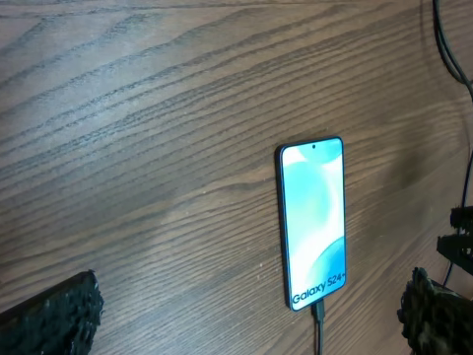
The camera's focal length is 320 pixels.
Lateral offset, tool tip to the phone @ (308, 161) in cm? Reply in plain English.
Answer: Just about 4.5 cm right.
How far in the gripper's pointing direction does the phone lie beyond the fingertips in cm? Reply in plain English.
Answer: The phone is 18.9 cm ahead.
